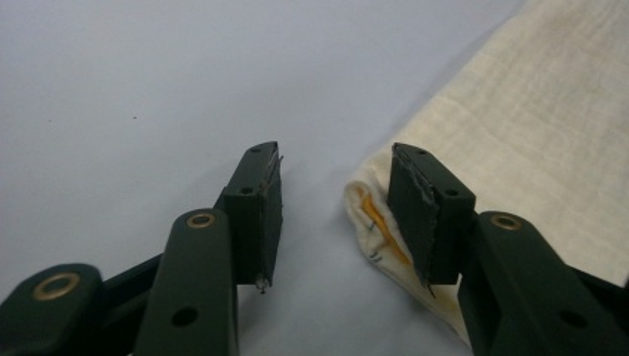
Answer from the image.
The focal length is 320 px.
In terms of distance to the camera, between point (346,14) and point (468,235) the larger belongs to point (346,14).
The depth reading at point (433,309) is 9 cm.
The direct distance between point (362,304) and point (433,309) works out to 2 cm.
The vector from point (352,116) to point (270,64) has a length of 4 cm.
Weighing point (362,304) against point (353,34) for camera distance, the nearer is point (362,304).
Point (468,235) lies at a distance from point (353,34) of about 11 cm.
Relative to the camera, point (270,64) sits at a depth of 14 cm.
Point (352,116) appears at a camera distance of 13 cm.
